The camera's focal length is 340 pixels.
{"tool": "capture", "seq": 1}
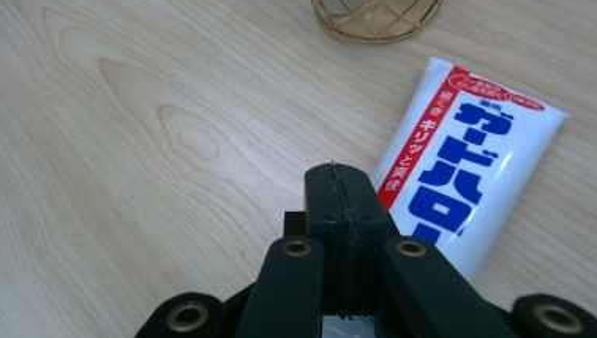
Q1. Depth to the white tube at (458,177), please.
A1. 0.117 metres

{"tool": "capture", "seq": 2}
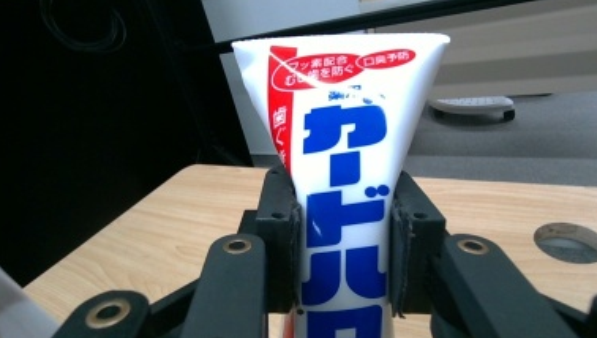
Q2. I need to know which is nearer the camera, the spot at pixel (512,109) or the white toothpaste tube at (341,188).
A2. the white toothpaste tube at (341,188)

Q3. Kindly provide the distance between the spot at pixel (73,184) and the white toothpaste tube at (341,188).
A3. 1.344 metres

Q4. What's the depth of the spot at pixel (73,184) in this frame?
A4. 1.178 metres

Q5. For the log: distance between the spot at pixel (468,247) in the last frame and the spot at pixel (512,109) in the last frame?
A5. 1.813 metres

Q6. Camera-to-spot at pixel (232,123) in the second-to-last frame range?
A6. 0.166 metres

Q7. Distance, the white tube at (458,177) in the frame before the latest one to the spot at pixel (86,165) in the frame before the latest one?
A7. 0.164 metres

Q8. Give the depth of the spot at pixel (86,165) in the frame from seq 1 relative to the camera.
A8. 0.165 metres

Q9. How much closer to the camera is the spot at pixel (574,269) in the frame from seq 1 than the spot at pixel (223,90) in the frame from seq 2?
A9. 1.360 metres

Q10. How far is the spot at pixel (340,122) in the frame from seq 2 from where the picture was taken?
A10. 0.084 metres

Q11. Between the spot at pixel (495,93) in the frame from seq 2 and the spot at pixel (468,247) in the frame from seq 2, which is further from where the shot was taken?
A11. the spot at pixel (495,93) in the frame from seq 2

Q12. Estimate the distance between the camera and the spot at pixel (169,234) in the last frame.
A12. 0.448 metres

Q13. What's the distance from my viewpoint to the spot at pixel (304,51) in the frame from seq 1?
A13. 0.182 metres

